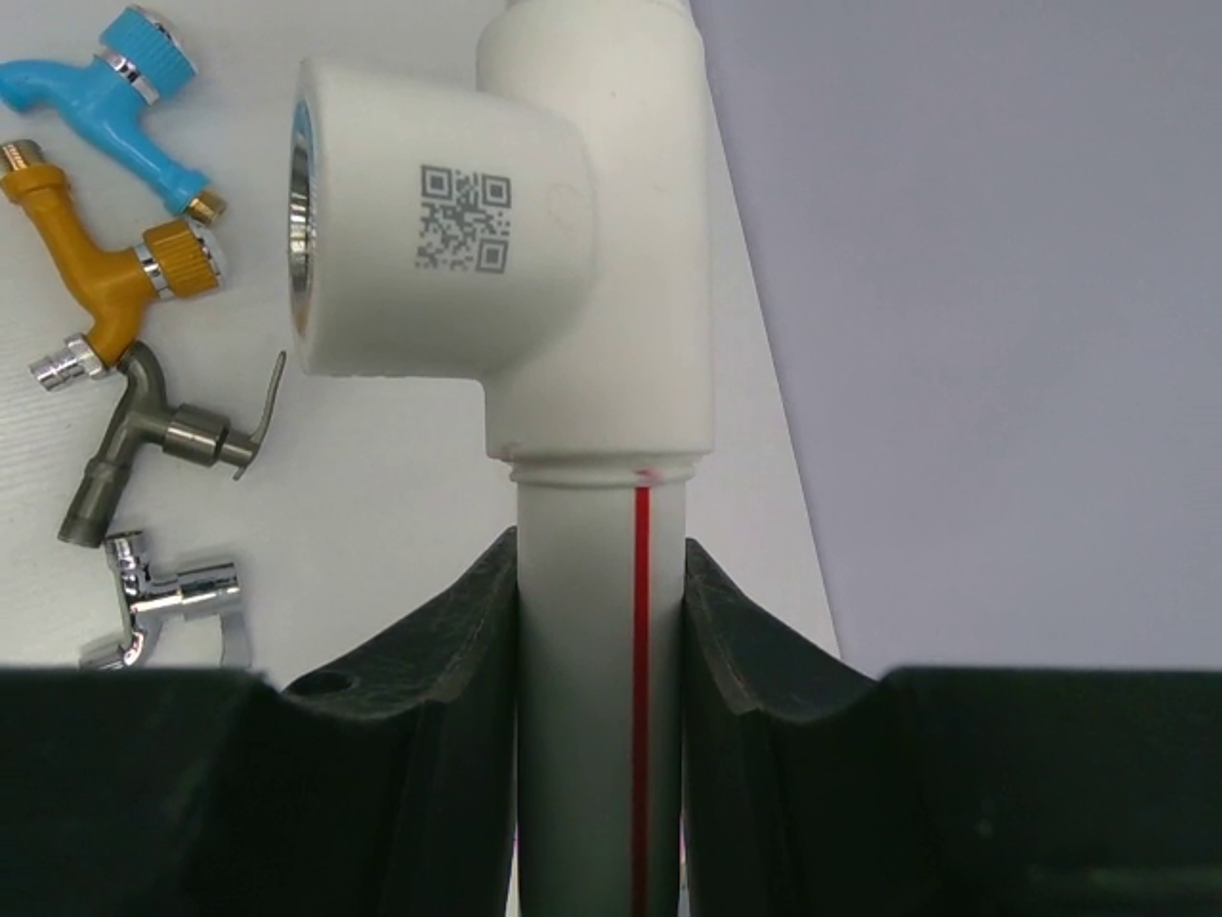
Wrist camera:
(1) Taking x as the pixel column, increasing rightward, which object would argmin over x return: the printed square code or the faucet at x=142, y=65?
Solution: the faucet
(2) A robot must accept the correct claim about distance to the camera. Which does it accept: the faucet is nearer or the printed square code is nearer?
Solution: the printed square code is nearer
(3) After turning the image 90 degrees clockwise, is the printed square code above or below the faucet?
Solution: below
(4) Working up from the photo's lower edge, would the printed square code be met later than the faucet?
Solution: no
